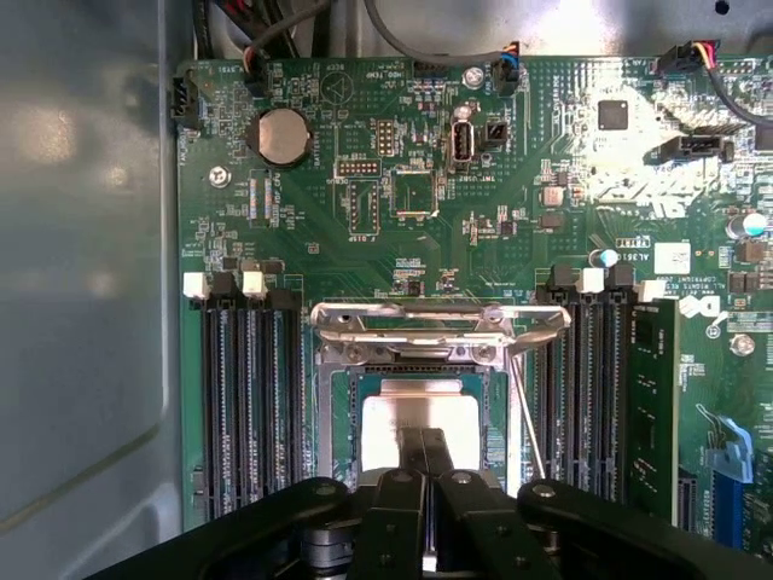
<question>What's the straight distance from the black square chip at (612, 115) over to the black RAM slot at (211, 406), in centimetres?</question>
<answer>The Euclidean distance from the black square chip at (612, 115) to the black RAM slot at (211, 406) measures 18.4 cm.</answer>
